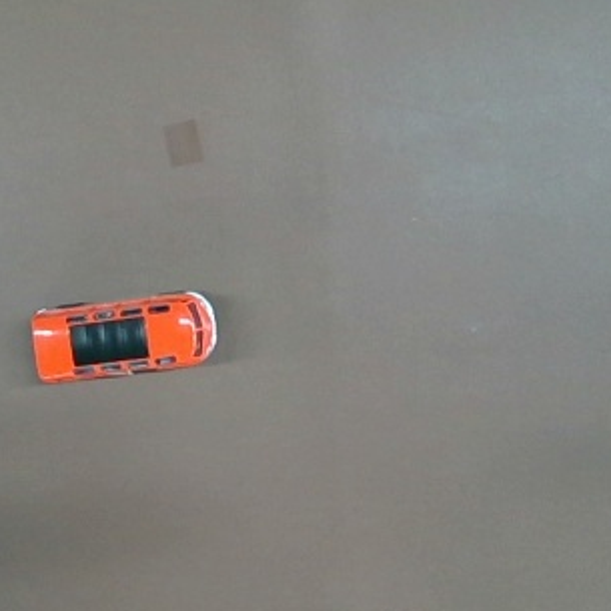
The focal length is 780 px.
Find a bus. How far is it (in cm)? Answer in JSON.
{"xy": [127, 341], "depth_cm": 50.9}
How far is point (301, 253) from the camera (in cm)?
55.0
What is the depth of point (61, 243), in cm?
55.5
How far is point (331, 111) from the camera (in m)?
0.538
